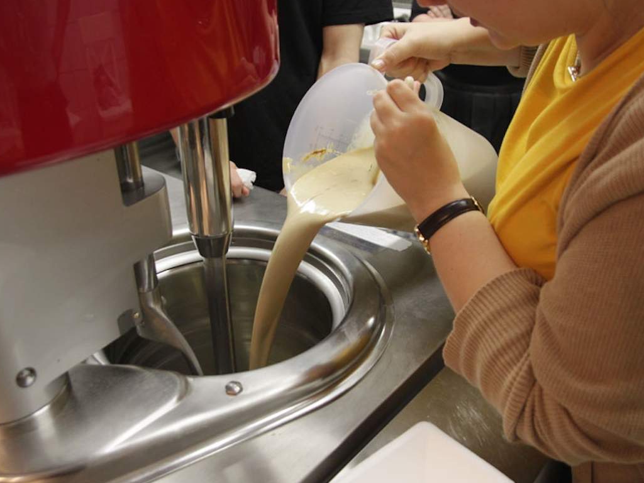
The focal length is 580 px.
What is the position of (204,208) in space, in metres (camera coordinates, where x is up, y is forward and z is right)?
(0.04, 0.64, -0.13)

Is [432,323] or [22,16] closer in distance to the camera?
[22,16]

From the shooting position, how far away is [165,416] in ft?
1.89

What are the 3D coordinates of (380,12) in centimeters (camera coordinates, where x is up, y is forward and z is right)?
(66, 167, 17)

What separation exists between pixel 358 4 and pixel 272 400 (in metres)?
1.32

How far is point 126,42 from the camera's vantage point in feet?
1.04

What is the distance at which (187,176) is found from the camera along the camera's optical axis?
0.61 metres

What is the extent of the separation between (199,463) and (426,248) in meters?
0.34

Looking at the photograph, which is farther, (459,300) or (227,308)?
(227,308)

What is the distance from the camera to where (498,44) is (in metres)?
0.57

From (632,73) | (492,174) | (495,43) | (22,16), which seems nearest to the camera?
(22,16)

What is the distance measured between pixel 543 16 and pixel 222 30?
283 mm

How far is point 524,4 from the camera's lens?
0.49 meters

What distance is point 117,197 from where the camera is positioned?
510 mm

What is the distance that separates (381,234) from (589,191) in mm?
565

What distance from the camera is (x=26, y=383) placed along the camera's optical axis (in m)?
0.51

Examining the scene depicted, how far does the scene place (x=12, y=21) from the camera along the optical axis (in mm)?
278

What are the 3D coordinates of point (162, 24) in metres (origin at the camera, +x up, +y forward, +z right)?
(0.12, 0.33, -0.09)

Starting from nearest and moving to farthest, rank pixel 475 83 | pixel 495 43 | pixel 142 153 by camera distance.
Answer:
pixel 495 43, pixel 142 153, pixel 475 83

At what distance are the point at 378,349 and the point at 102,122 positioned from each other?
19.2 inches

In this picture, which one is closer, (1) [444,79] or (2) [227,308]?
(2) [227,308]

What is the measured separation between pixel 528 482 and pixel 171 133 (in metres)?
1.07

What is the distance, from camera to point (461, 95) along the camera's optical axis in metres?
2.05
